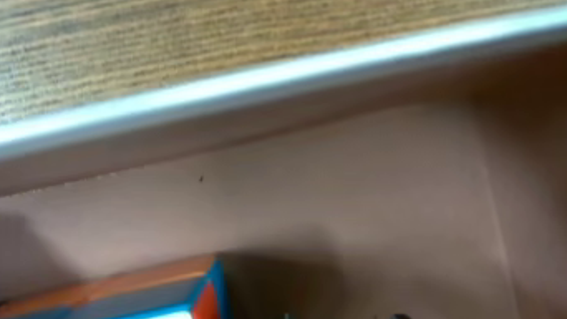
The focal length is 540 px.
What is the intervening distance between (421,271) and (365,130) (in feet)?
0.129

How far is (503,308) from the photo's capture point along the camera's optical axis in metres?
0.136

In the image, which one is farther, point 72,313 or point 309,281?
point 309,281

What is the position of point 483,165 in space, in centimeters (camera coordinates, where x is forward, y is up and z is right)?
(13.6, -0.2, 5.2)

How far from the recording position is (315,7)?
13.8 centimetres

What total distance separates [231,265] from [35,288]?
0.046m

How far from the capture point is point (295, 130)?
132 millimetres

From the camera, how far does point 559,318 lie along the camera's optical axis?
4.65 inches

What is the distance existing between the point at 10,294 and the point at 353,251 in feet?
0.271

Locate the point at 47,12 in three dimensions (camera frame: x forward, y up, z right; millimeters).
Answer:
(137, 36, -57)

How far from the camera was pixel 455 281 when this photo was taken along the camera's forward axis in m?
0.136

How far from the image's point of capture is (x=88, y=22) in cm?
13.7

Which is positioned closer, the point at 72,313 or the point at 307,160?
the point at 72,313

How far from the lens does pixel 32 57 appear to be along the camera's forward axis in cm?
13.7

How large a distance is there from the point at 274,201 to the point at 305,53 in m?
0.038

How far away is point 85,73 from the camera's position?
5.38 inches

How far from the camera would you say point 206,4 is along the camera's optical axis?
137 mm

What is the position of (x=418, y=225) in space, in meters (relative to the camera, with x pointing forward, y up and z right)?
(0.137, -0.017, 0.035)

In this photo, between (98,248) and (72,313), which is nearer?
(72,313)

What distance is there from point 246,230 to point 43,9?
7.3 centimetres

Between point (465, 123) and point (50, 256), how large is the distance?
0.108 metres
